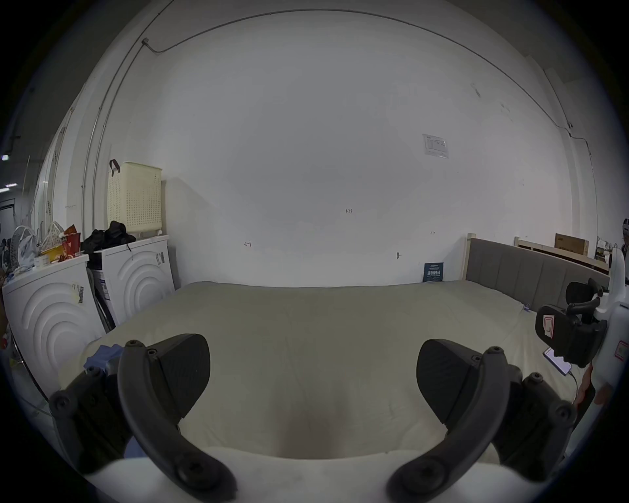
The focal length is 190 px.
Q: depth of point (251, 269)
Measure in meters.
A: 1.164 meters.
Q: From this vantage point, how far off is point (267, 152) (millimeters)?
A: 1039 millimeters.
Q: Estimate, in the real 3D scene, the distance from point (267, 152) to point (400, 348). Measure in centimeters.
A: 122.4 centimeters.
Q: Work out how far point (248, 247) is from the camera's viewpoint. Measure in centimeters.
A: 114.2 centimeters.
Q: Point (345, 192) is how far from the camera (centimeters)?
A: 108.0 centimeters.
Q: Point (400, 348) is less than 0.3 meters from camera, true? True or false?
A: False.
